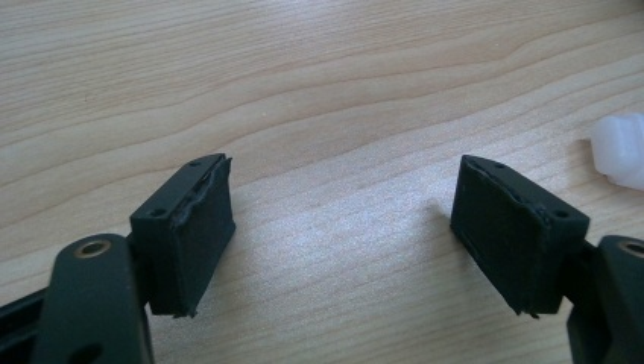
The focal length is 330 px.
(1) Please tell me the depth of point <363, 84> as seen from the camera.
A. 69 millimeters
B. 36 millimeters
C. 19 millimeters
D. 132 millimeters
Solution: D
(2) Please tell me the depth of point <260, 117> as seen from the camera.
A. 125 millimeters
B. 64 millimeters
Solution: A
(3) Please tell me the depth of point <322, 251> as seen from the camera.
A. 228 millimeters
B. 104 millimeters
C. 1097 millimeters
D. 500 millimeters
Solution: B
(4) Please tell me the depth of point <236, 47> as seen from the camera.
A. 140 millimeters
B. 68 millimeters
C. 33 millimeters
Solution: A
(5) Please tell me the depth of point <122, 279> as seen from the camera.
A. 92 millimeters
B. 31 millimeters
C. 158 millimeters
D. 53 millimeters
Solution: D
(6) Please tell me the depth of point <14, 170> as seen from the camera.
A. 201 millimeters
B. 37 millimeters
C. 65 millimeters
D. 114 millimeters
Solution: D
